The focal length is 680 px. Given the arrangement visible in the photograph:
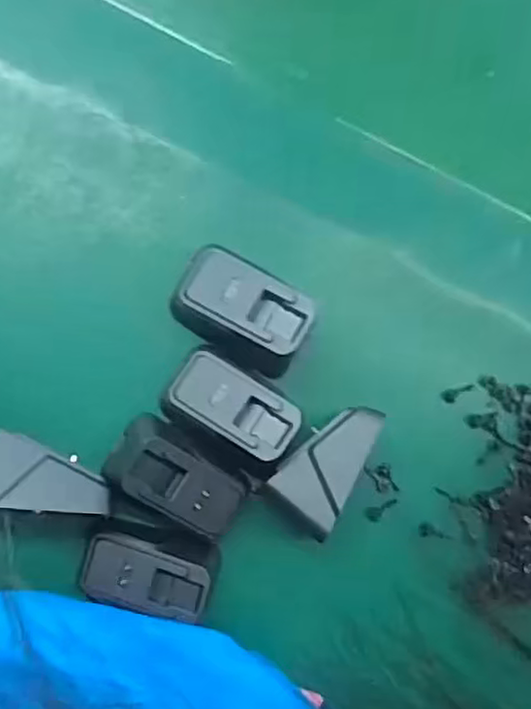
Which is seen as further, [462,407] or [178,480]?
[462,407]

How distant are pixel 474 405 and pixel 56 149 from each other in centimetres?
25.0

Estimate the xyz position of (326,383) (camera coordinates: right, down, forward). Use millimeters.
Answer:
(31, 19, 358)

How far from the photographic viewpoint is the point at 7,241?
335 millimetres

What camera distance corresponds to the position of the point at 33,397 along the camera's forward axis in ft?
1.093

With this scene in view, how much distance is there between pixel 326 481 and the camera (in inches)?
12.54

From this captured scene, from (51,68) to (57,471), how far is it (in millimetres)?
195

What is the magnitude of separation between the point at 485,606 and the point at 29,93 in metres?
0.353

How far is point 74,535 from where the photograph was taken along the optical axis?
31.8 centimetres

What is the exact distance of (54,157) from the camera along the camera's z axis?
342 mm

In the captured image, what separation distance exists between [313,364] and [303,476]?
0.209 ft

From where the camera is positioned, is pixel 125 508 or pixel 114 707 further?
pixel 125 508

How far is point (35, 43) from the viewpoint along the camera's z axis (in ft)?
1.145

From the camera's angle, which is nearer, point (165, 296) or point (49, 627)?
point (49, 627)

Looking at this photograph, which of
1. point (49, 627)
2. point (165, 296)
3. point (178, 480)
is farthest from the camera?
point (165, 296)

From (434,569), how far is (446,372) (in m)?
0.108

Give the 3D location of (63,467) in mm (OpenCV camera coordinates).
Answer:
(-92, 54, 299)

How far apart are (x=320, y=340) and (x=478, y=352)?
0.087 m

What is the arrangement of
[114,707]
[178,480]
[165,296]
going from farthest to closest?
[165,296] → [178,480] → [114,707]

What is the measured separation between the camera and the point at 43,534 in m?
0.319

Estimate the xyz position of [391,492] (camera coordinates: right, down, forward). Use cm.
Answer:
(6.7, 7.7, 36.3)

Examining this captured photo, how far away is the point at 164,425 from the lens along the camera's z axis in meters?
0.343

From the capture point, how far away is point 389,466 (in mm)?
362
